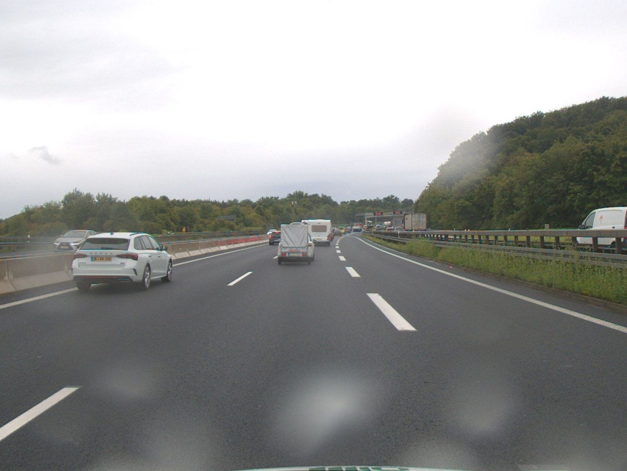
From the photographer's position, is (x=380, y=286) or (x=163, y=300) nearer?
(x=163, y=300)

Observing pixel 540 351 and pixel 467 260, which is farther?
pixel 467 260

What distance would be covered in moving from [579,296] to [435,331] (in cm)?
724

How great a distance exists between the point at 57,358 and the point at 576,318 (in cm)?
865

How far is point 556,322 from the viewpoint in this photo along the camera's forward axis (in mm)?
10812

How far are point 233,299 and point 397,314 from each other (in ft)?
13.6

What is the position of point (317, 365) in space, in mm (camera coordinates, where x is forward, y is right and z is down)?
(7346, 48, 1434)

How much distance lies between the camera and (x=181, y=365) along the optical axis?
736cm

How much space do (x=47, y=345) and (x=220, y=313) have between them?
3.74 metres

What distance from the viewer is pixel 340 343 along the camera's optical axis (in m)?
8.76

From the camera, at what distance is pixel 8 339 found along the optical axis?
9.20 meters

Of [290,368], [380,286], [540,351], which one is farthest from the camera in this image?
[380,286]

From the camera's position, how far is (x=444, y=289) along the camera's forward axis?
681 inches

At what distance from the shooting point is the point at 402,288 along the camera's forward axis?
56.6ft

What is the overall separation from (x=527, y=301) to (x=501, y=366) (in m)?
7.44

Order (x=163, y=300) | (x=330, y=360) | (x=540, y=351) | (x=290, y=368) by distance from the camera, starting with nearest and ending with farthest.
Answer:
(x=290, y=368), (x=330, y=360), (x=540, y=351), (x=163, y=300)

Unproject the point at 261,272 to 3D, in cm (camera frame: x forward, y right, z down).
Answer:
(2398, -196, 132)

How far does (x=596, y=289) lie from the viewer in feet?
47.8

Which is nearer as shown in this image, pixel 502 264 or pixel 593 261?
pixel 593 261

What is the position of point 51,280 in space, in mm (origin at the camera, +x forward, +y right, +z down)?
(17681, -7262, 1192)

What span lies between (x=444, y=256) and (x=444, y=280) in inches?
484

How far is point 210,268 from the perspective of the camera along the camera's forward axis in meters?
26.2

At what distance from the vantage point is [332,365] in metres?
7.33
